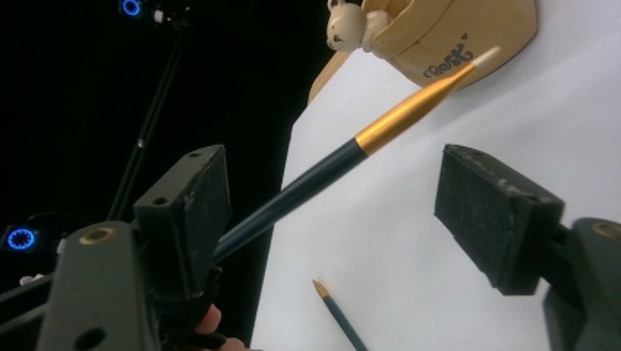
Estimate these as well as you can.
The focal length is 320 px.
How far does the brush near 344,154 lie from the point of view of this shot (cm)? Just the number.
9.5

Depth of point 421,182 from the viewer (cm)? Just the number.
23.4

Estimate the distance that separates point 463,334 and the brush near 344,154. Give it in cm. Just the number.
13.6

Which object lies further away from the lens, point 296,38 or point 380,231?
point 296,38

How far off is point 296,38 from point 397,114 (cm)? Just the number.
140.8

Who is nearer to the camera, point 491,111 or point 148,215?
point 148,215

